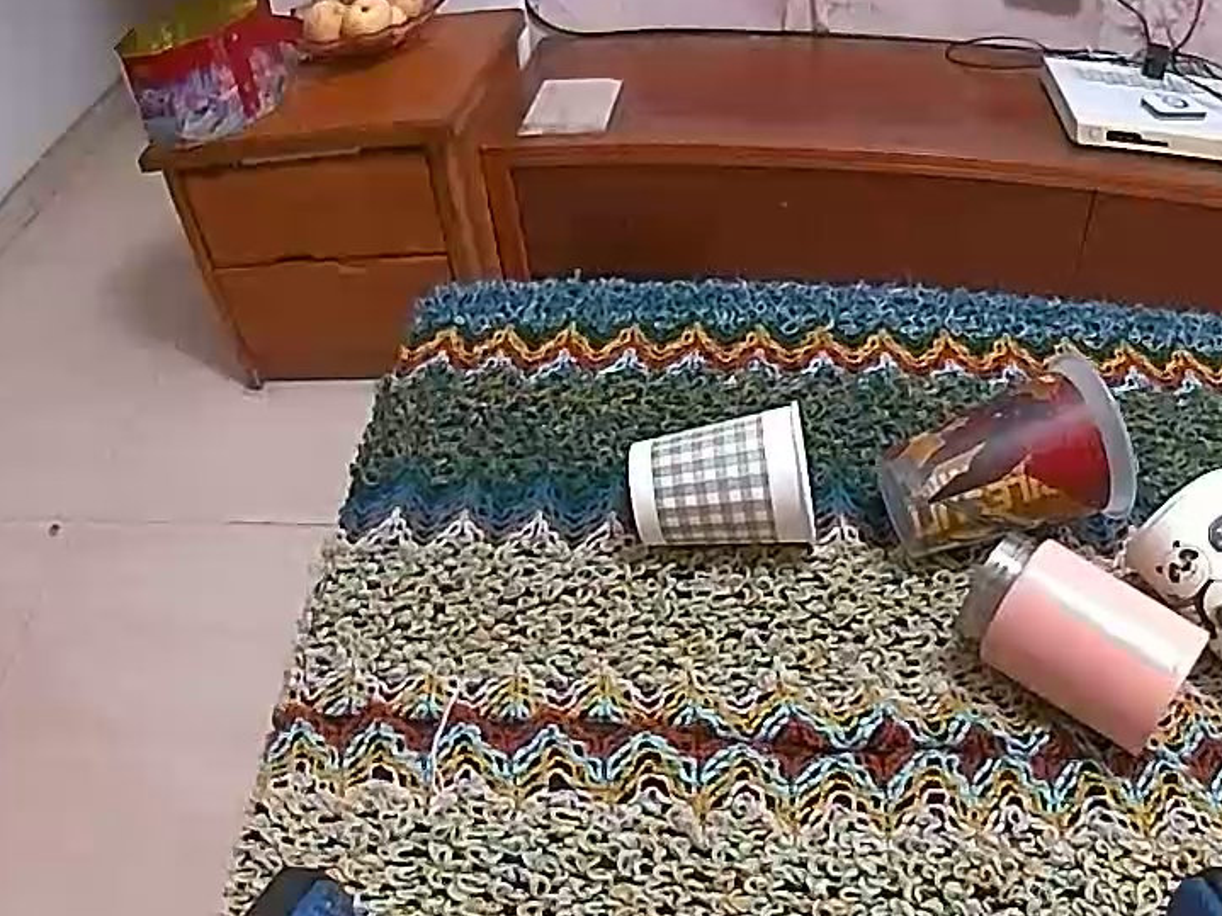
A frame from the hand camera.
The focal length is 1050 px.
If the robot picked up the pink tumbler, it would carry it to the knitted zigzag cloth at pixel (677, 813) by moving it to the left in the frame.
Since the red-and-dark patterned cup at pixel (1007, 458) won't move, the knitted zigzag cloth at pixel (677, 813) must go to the right in the image to meet it.
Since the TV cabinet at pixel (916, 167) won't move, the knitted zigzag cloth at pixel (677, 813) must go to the right in the image to meet it.
